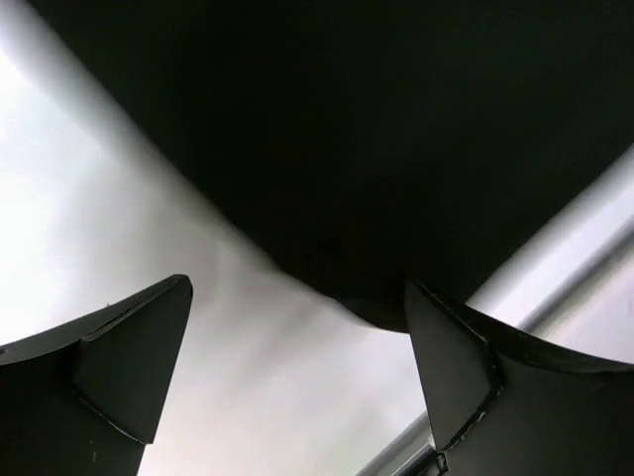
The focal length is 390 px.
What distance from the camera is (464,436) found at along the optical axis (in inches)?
3.63

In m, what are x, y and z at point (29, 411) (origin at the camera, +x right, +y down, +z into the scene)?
(-0.049, 0.030, 0.067)

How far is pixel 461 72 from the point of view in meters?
0.152

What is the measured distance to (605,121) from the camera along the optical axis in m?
0.176

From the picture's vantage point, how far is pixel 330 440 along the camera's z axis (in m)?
0.289

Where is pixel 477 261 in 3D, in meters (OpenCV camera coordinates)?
(0.086, 0.010, 0.197)

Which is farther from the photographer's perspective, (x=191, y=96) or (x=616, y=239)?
(x=616, y=239)

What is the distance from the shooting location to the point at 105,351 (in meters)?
0.091

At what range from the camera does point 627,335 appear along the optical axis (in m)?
0.336

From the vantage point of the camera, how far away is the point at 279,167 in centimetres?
15.5

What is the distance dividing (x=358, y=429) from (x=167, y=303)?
220 mm

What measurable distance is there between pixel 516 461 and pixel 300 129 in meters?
0.121

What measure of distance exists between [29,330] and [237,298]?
3.73 inches

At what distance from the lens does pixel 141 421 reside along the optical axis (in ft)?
0.360

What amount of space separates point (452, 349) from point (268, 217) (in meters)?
0.095

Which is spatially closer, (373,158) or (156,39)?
(156,39)

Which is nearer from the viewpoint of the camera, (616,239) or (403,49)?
(403,49)
